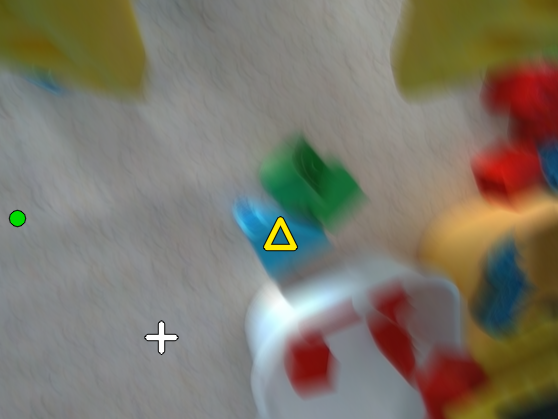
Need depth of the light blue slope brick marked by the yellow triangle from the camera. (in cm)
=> Approx. 22.1cm.
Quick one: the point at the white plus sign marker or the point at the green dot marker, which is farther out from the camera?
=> The point at the white plus sign marker.
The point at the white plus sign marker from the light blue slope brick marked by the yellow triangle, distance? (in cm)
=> Approx. 12.1cm.
